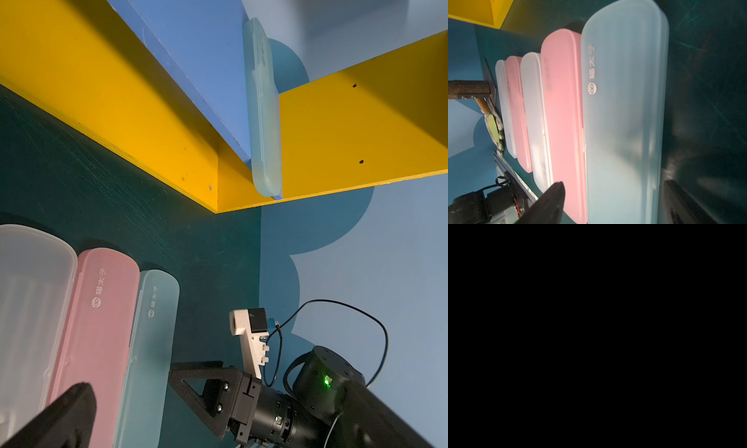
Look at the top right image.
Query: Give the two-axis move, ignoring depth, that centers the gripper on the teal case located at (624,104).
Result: 0.9 cm to the right / 4.8 cm up.
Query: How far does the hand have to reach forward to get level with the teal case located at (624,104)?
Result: 2.9 cm.
